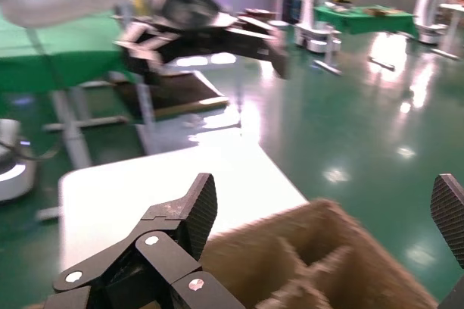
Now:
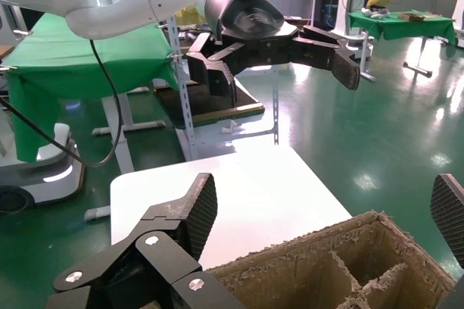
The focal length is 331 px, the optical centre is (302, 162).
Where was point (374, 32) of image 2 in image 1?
[339, 26]
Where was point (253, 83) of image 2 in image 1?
[217, 77]
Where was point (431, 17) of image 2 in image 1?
[394, 12]
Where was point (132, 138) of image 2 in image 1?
[89, 134]
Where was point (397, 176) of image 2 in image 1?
[363, 168]
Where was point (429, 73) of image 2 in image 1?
[393, 68]
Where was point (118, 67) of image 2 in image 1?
[67, 59]
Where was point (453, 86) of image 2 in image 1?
[415, 80]
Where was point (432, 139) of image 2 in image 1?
[397, 132]
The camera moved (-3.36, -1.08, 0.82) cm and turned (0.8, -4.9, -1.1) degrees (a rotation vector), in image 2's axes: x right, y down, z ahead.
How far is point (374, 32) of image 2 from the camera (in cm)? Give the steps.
In image 1: (339, 26)
Lens distortion: small
With the camera's turn undone = (339, 26) rotated by (-0.8, 4.9, 1.1) degrees = (370, 31)
Shift in x = 370 − 374 = -4 px, too small to triangulate
Estimated depth ≈ 360.1 cm
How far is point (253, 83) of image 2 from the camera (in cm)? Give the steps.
In image 1: (217, 77)
Lens distortion: small
With the camera's turn undone = (217, 77) rotated by (-0.8, 4.9, 1.1) degrees = (248, 82)
Shift in x = 248 − 253 = -5 px, too small to triangulate
Estimated depth ≈ 364.5 cm
